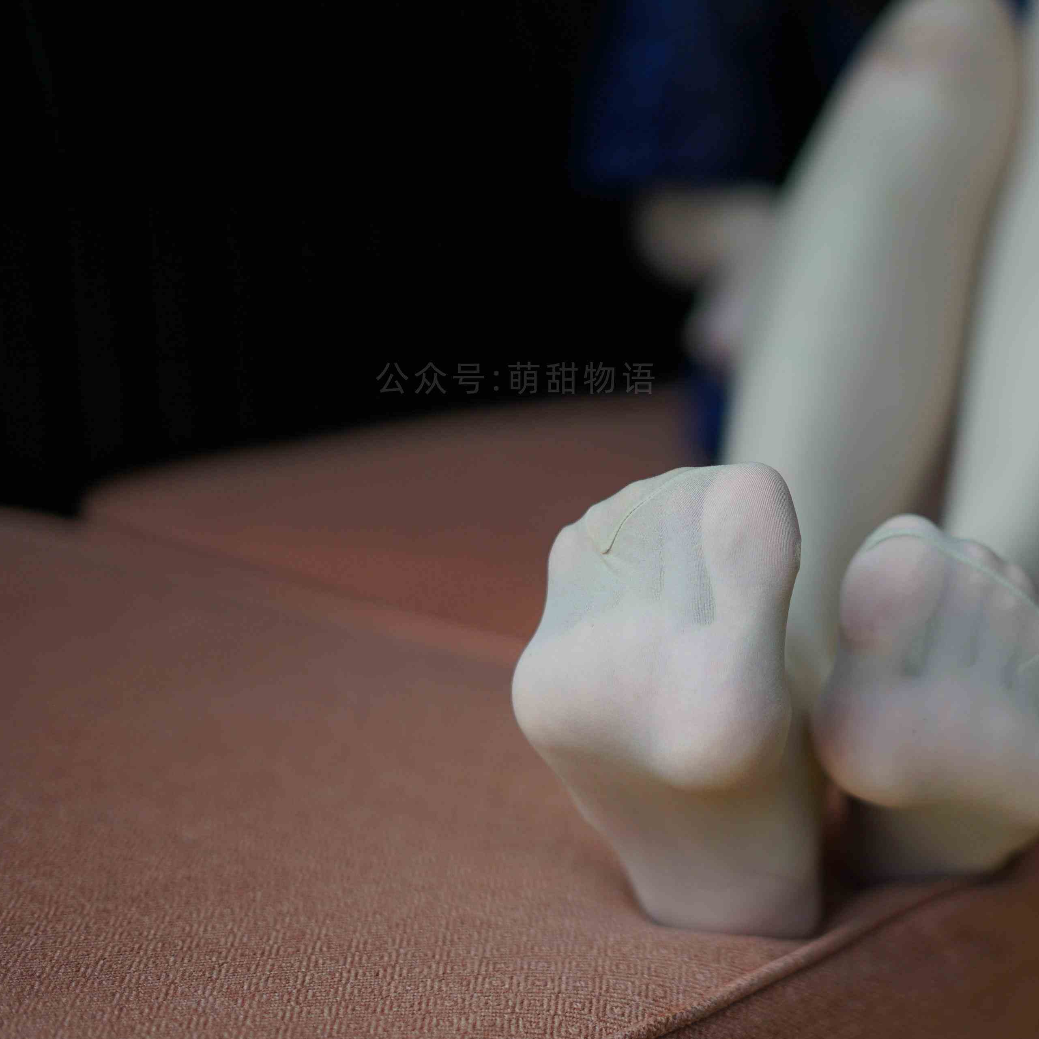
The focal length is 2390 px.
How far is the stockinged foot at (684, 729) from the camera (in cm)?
76.5
